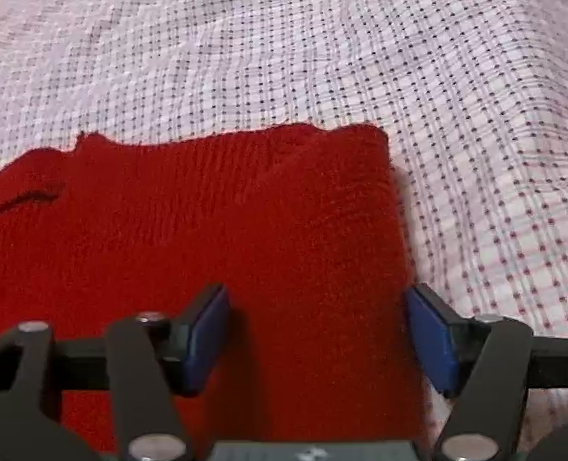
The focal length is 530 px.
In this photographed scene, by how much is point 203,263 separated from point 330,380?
66 millimetres

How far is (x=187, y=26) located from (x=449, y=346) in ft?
0.966

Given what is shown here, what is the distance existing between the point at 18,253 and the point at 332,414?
7.33 inches

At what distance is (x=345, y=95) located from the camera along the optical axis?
241 mm

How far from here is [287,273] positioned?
16.4 centimetres

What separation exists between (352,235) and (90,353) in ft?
0.309

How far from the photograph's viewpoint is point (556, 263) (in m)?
0.149

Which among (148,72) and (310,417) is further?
(148,72)

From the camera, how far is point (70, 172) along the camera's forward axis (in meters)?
0.270

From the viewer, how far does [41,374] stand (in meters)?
0.077

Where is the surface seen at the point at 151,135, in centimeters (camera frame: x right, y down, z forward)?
(-7.1, -5.0, 27.8)

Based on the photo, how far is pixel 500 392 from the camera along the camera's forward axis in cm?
7.1

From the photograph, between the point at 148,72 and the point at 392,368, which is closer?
the point at 392,368

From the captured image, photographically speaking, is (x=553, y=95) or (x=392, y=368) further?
(x=553, y=95)

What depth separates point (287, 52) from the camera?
0.282 m

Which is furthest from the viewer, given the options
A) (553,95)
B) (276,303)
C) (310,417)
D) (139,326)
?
(553,95)

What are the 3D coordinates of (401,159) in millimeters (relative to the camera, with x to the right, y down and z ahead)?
(46, -28, 204)

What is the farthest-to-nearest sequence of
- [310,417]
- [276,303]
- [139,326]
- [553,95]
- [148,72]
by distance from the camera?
[148,72] → [553,95] → [276,303] → [310,417] → [139,326]

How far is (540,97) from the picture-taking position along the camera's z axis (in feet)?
0.622

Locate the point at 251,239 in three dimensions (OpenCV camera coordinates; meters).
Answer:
(-0.011, 0.003, 0.179)

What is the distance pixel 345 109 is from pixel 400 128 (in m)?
0.032

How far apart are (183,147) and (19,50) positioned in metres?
0.292

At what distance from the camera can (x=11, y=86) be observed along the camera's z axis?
0.378 metres
